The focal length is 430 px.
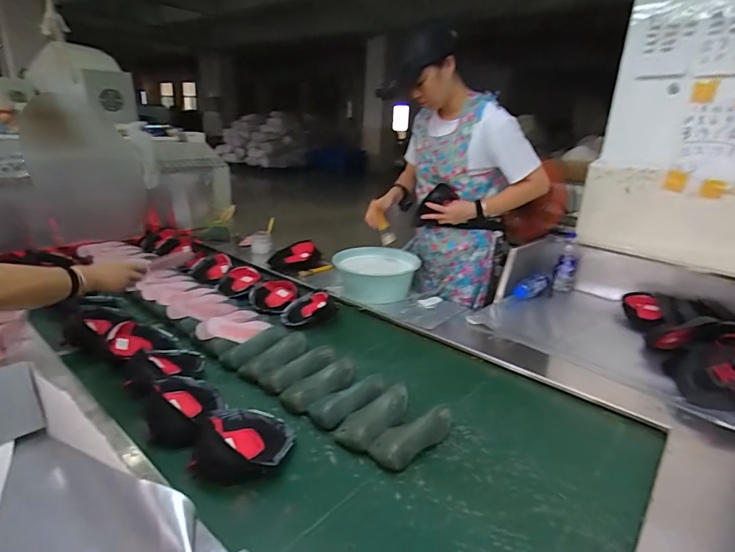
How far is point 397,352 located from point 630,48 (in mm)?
1317

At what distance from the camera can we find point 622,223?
1.57 metres

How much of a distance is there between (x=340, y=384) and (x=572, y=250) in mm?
1170

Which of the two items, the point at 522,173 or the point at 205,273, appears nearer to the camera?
the point at 522,173

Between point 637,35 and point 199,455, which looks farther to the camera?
point 637,35

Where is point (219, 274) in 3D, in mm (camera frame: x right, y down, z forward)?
(-593, -4, 1713)

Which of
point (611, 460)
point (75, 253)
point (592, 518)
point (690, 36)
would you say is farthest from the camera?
point (75, 253)

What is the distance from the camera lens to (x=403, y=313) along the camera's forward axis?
1.47 metres

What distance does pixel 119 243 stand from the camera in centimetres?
189.5

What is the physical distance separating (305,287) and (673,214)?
4.381 feet

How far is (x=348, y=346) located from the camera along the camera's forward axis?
123.3 centimetres

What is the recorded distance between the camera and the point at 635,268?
5.265 feet

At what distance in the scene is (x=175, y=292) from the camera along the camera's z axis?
1433 millimetres

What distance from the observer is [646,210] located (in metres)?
1.51

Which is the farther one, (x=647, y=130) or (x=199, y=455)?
(x=647, y=130)

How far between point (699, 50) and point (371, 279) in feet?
4.30

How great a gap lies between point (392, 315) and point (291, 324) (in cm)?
34.5

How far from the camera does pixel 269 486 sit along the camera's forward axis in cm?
74.7

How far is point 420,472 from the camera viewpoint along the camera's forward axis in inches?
31.98

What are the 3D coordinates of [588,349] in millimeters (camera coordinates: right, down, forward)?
(638, 211, 1223)

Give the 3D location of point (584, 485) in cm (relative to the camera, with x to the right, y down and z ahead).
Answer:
(40.4, 39.0, 78.9)

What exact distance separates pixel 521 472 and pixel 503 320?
2.046 feet

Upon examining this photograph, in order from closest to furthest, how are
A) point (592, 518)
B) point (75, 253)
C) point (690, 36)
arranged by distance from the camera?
point (592, 518), point (690, 36), point (75, 253)
